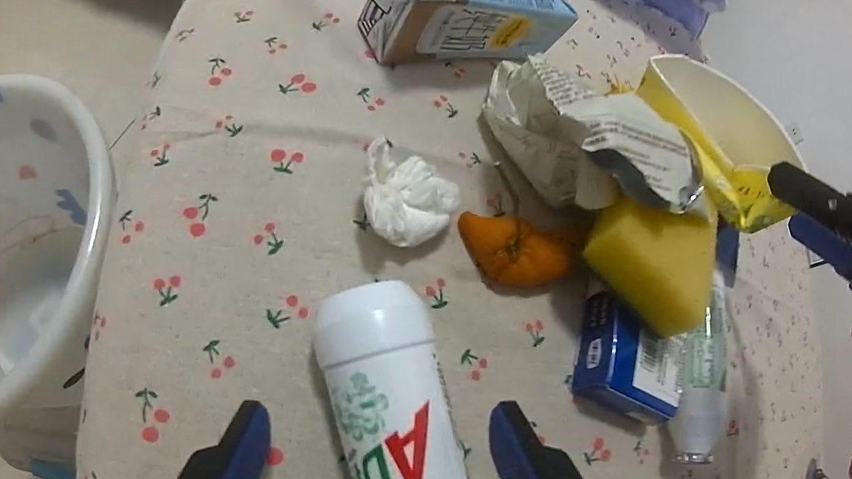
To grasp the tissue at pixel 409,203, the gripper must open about 3.6 cm.
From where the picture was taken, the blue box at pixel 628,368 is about 16.0 cm away.
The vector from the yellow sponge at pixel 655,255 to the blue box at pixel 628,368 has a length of 5.0 cm.
